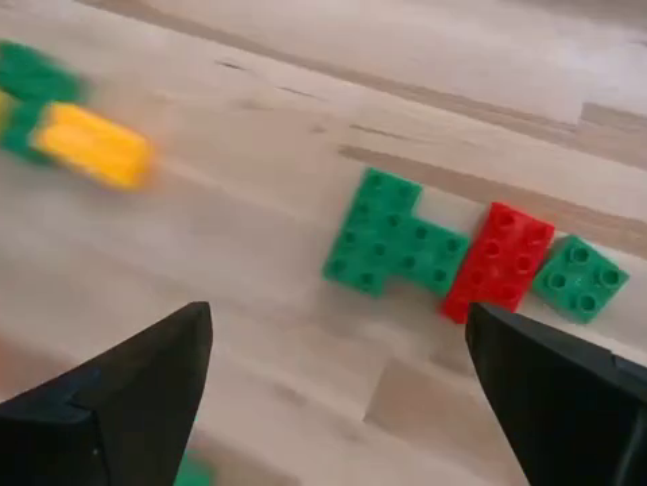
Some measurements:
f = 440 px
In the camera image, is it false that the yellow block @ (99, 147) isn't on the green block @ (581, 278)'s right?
no

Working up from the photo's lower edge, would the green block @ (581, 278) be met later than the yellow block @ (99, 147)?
no

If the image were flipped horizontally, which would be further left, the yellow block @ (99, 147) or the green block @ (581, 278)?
the green block

